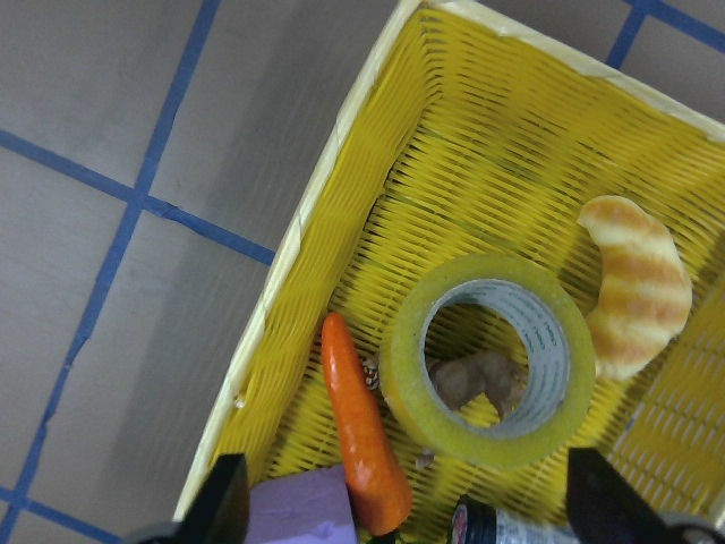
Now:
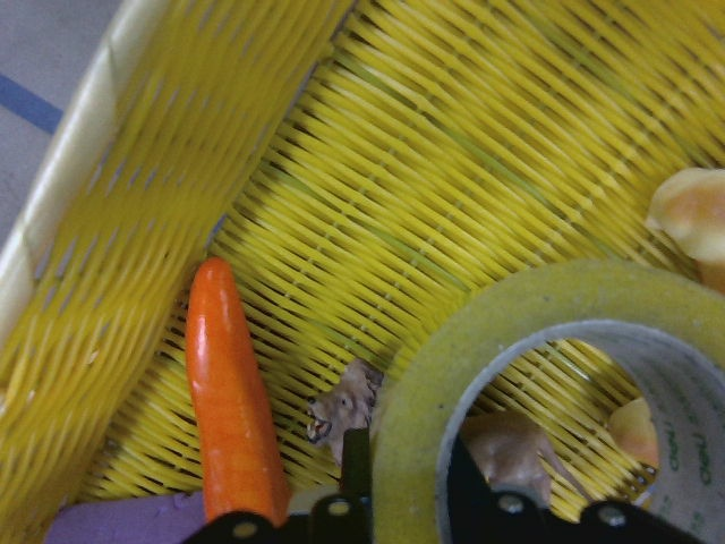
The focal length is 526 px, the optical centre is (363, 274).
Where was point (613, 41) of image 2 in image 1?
[534, 160]
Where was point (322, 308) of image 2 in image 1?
hidden
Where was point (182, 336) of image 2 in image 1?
[317, 362]
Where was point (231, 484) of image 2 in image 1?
[360, 444]
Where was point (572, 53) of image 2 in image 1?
[513, 170]
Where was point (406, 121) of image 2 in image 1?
[428, 221]
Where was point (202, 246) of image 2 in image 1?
[325, 306]
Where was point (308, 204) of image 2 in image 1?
[380, 274]
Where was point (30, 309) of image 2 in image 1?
[258, 347]
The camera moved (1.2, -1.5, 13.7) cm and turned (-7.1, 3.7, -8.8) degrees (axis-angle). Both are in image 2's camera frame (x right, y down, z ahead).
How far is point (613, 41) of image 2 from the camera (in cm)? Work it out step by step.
In image 1: (534, 160)
Lens distortion: small
Corrected for the turn = (534, 160) rotated by (7.1, -3.7, 8.8) degrees = (523, 119)
Parallax in x = 523 - 613 = -90 px
Pixels from centre = 523 - 363 = 160 px
Depth = (focal length · move right - pixels from centre · move ahead) / parallax = (526 · 1.2 - 160 · 13.7) / (-90) = (631.2 - 2192) / (-90) = -1560.8 / (-90) = 17.3 cm
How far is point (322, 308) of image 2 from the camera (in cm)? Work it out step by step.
In image 1: hidden, so can't triangulate
Depth ≈ 19.5 cm
